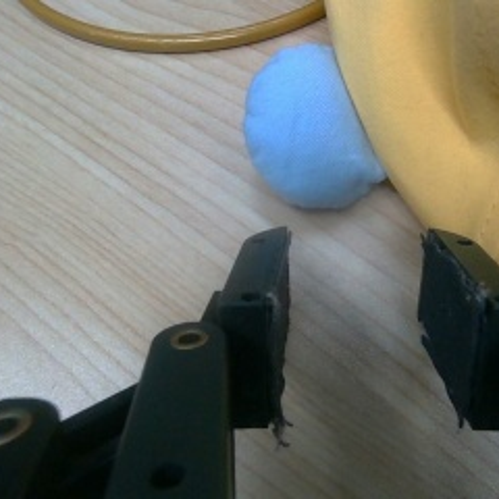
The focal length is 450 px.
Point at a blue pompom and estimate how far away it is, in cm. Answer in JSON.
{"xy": [308, 129], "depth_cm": 10.8}
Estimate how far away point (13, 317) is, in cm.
11.1
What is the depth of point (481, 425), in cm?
7.4
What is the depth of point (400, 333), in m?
0.11
